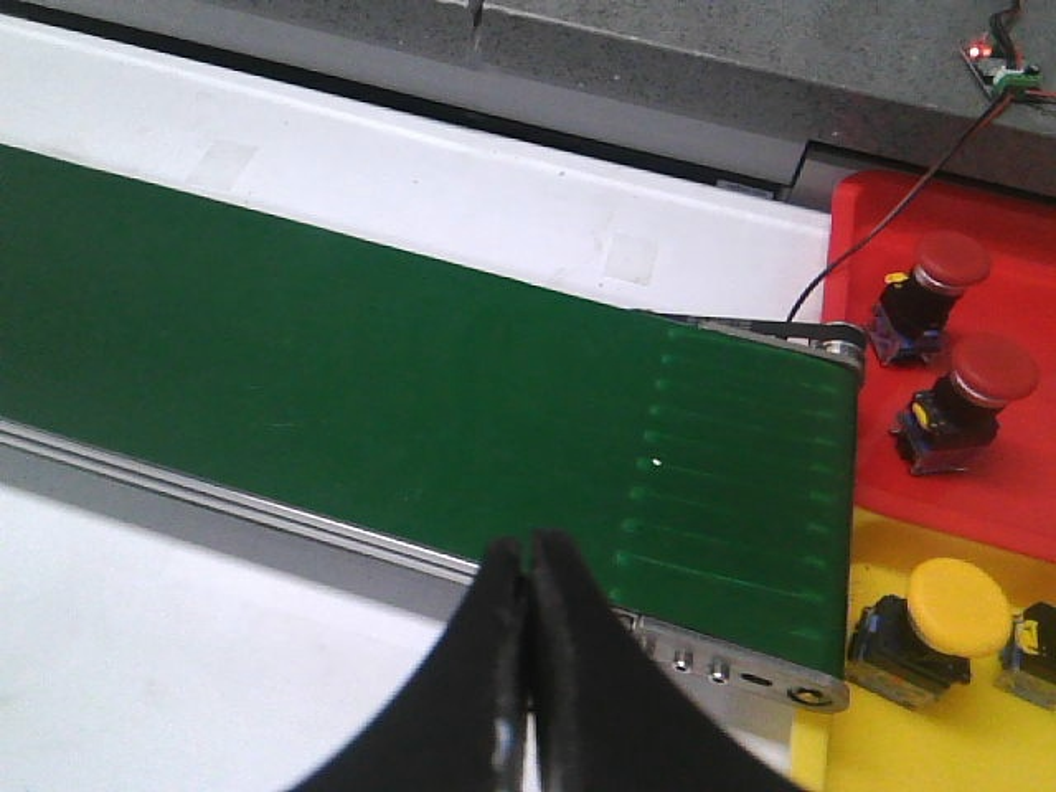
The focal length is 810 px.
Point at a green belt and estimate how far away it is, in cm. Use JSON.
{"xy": [413, 381], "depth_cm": 36.0}
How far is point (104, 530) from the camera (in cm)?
38.6
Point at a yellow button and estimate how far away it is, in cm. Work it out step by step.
Position in the image: (942, 619)
Opposite edges: (949, 653), (968, 561)
Span in pixels = √((968 - 949)² + (653 - 561)²) = 94 px
Physical span ≈ 3.7 cm
Depth = focal length × physical span / span in pixels = 810 × 3.7 / 94 = 31.9 cm
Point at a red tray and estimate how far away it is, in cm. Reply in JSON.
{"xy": [990, 479], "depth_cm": 42.5}
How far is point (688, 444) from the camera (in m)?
0.349
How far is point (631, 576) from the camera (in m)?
0.313
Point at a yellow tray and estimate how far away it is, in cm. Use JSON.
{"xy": [974, 744], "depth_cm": 34.7}
